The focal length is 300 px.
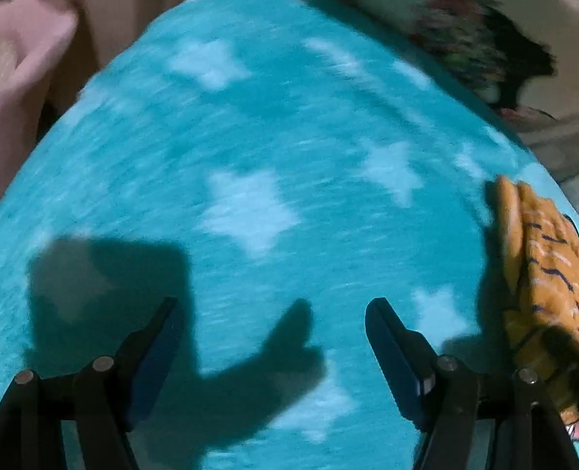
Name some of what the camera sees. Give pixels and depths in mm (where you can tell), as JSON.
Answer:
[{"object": "narrow crumpled strip", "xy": [560, 267]}, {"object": "blanket", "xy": [242, 130], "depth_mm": 174}]

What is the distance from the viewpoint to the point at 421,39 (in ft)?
0.808

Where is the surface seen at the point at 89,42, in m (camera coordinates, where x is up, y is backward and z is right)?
(0.366, -0.391, -0.379)

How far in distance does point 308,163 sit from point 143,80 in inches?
4.66

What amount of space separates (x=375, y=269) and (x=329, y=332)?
0.160 feet

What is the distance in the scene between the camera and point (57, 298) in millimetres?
118

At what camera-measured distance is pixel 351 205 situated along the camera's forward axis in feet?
0.612

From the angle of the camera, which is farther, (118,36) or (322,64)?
(118,36)

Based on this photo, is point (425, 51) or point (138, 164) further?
point (425, 51)

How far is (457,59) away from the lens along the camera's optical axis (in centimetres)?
24.0

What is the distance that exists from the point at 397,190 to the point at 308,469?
19.0 centimetres

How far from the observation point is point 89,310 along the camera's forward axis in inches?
4.84

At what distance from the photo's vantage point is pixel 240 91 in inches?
7.05

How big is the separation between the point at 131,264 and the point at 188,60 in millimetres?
136

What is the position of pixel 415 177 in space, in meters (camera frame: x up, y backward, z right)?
(0.042, -0.211, 0.096)

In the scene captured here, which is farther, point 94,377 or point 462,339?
point 462,339

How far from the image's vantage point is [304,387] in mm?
149

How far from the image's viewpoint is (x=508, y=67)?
0.674ft
